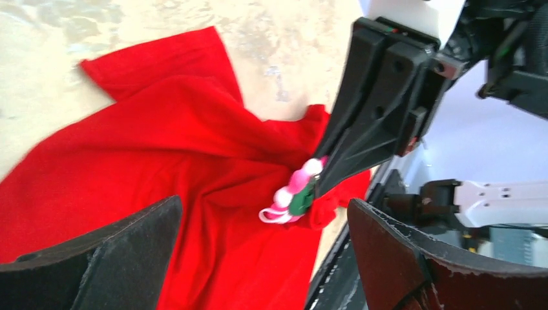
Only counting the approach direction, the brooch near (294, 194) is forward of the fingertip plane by 3.9 centimeters.
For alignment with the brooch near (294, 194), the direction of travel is right.
